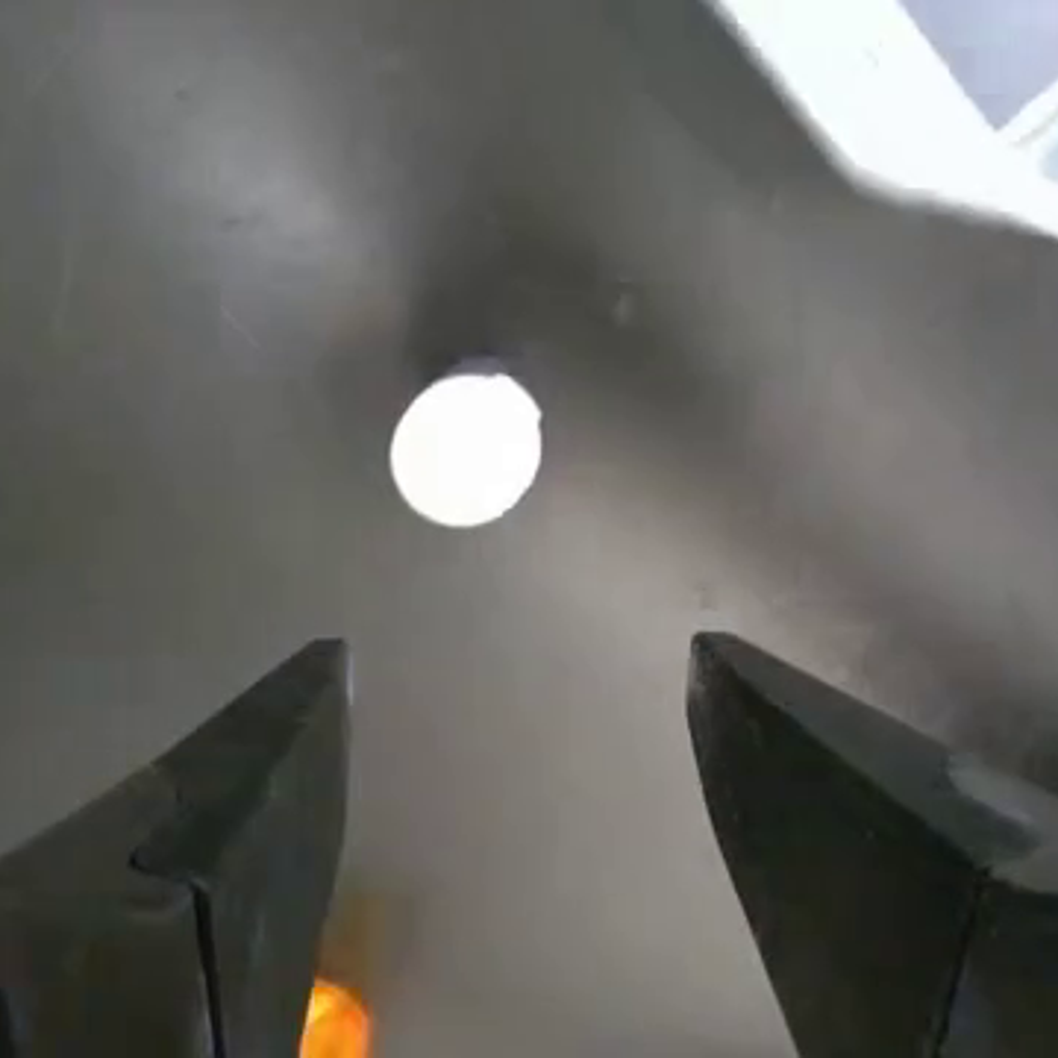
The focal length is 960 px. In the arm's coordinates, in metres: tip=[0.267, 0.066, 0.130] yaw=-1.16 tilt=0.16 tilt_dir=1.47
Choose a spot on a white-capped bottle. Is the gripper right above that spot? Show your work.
White-capped bottle: pixel (468, 445)
Going straight down, the gripper lands at: (571, 442)
Offset right in the picture ≈ -0.018 m
Offset up in the picture ≈ 0.011 m
Picture right, in the arm's axes = (cos(yaw), sin(yaw)) = (cos(-1.16), sin(-1.16)) = (0.399, -0.917)
Picture up, in the arm's axes = (-sin(yaw), cos(yaw)) = (0.917, 0.399)
Move = offset right × picture right + offset up × picture up = -0.018 × (0.399, -0.917) + 0.011 × (0.917, 0.399) = (0.003, 0.021) m
New position = tip + move = (0.267, 0.066) + (0.003, 0.021) = (0.270, 0.087) m
Length of the move = √(0.003² + 0.021²) = 0.021 m
Lined up (within 0.02 m)? 0.021 ≥ 0.02, so no
